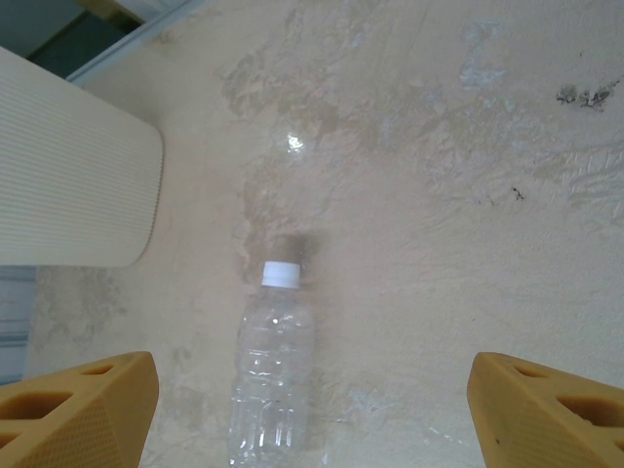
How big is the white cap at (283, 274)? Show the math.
Actual size ~ 2.9 cm
Edge pixels: (263, 272), (298, 276)
Size in pixels = sqrt((298 - 263)**2 + (276 - 272)**2) = 35 px
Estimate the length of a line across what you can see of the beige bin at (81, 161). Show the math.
Actual size ~ 19.7 cm
Edge pixels: (81, 90), (81, 264)
Size in pixels = 264 - 90 = 174 px
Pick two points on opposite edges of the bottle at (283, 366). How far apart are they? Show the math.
Actual size ~ 6.3 cm
Edge pixels: (236, 362), (311, 369)
Size in pixels = sqrt((311 - 236)**2 + (369 - 362)**2) = 75 px
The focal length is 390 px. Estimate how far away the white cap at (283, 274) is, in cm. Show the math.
Depth = focal length * actual size / size in pixels = 390 * 2.9 / 35 = 32.3 cm
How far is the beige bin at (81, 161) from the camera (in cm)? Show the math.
Depth = focal length * actual size / size in pixels = 390 * 19.7 / 174 = 44.2 cm
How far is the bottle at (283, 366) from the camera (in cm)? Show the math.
Depth = focal length * actual size / size in pixels = 390 * 6.3 / 75 = 32.8 cm
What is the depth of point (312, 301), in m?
0.342
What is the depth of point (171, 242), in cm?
46.6
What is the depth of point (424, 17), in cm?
32.5
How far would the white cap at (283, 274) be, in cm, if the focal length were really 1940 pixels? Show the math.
Depth = focal length * actual size / size in pixels = 1940 * 2.9 / 35 = 160.7 cm
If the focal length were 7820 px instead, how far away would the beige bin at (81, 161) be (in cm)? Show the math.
Depth = focal length * actual size / size in pixels = 7820 * 19.7 / 174 = 885.4 cm
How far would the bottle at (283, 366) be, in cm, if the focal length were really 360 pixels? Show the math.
Depth = focal length * actual size / size in pixels = 360 * 6.3 / 75 = 30.2 cm
